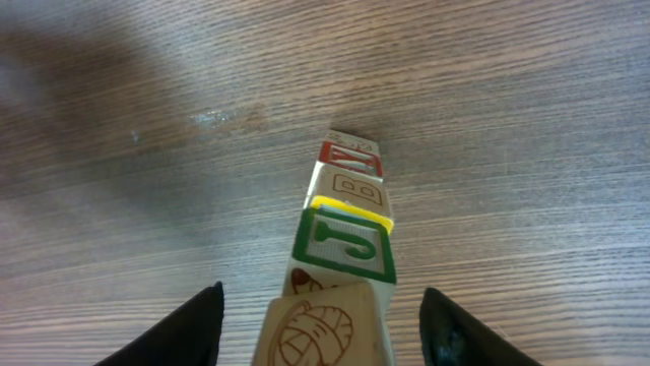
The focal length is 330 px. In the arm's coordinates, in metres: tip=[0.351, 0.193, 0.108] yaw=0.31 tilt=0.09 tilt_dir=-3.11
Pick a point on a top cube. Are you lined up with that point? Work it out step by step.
Top cube: at (325, 311)
Where the gripper would land: (339, 163)
Offset right in the picture ≈ 0.002 m
Offset up in the picture ≈ 0.017 m, after correcting for the viewing angle (in raw pixels, the point is below the landing spot)
Picture right, in the arm's axes = (cos(yaw), sin(yaw)) = (cos(0.31), sin(0.31)) = (0.952, 0.305)
Picture up, in the arm's axes = (-sin(yaw), cos(yaw)) = (-0.305, 0.952)
Move = offset right × picture right + offset up × picture up = 0.002 × (0.952, 0.305) + 0.017 × (-0.305, 0.952) = (-0.003, 0.017) m
New position = tip + move = (0.351, 0.193) + (-0.003, 0.017) = (0.348, 0.210) m
Distance to move = √((-0.003)² + 0.017²) = 0.017 m
Lined up (within 0.02 m)? 0.017 < 0.02, so yes
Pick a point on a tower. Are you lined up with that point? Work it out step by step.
Tower: at (349, 188)
Where the gripper would land: (339, 163)
Offset right in the picture ≈ 0.006 m
Offset up in the picture ≈ 0.019 m, after correcting for the viewing angle (in raw pixels, the point is below the landing spot)
Picture right, in the arm's axes = (cos(yaw), sin(yaw)) = (cos(0.31), sin(0.31)) = (0.952, 0.305)
Picture up, in the arm's axes = (-sin(yaw), cos(yaw)) = (-0.305, 0.952)
Move = offset right × picture right + offset up × picture up = 0.006 × (0.952, 0.305) + 0.019 × (-0.305, 0.952) = (0.000, 0.020) m
New position = tip + move = (0.351, 0.193) + (0.000, 0.020) = (0.351, 0.213) m
Distance to move = √(0.000² + 0.020²) = 0.02000 m
Lined up (within 0.02 m)? 0.02000 ≥ 0.02, so no
